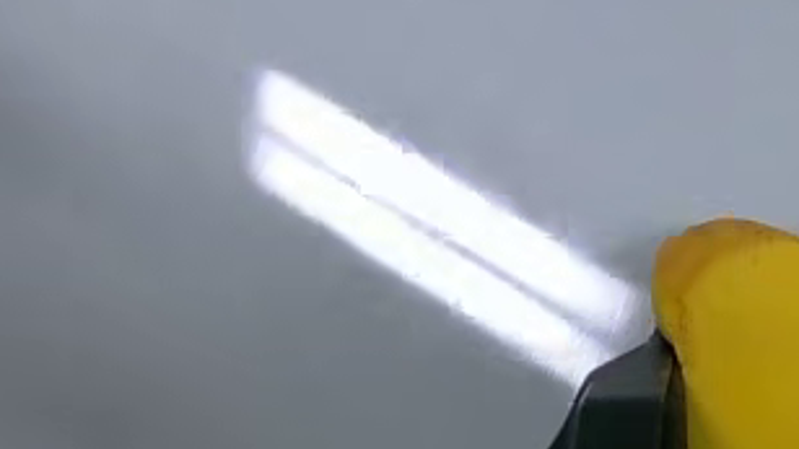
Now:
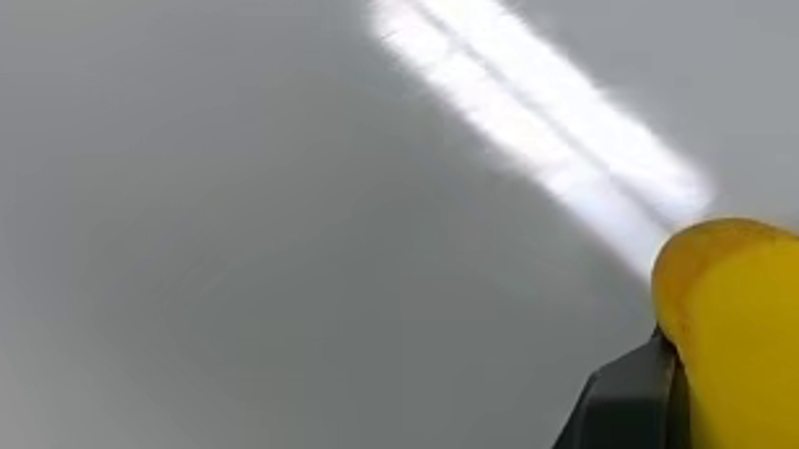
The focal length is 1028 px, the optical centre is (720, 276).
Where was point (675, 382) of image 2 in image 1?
on the gripper
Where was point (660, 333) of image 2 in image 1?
on the gripper
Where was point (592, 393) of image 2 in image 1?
on the gripper
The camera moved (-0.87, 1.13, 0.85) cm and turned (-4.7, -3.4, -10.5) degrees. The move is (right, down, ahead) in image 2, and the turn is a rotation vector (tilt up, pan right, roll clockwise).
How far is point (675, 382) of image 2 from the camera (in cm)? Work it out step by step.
Match in image 1: it moves with the camera, so can't triangulate
Estimated depth: about 8.9 cm
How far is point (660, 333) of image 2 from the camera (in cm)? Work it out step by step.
Match in image 1: it moves with the camera, so can't triangulate
Estimated depth: about 9.8 cm
